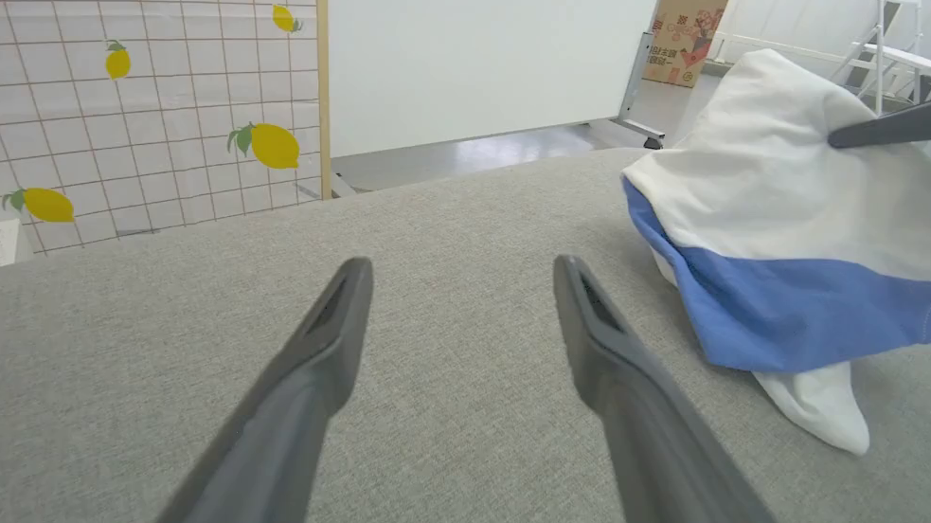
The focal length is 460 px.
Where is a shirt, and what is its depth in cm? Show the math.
Position in the image: (786, 189)
Edges: (694, 121), (915, 345)
Size in pixels = √((915 - 694)² + (345 - 121)²) = 315 px
Actual size ≈ 17.6 cm
Distance from the camera = focal length × actual size / size in pixels = 460 × 17.6 / 315 = 25.7 cm
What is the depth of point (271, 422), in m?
0.069
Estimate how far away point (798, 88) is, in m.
0.281
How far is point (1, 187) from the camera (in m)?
0.620
